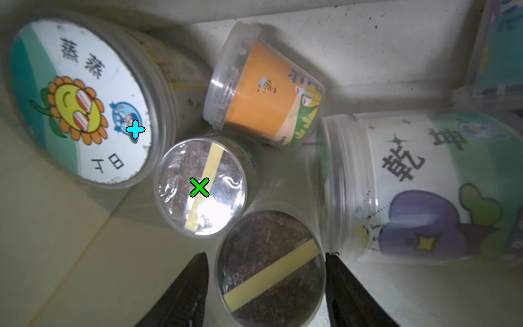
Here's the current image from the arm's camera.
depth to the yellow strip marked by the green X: 99 millimeters
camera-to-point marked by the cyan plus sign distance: 92 millimeters
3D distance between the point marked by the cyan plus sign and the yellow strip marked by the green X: 42 millimeters
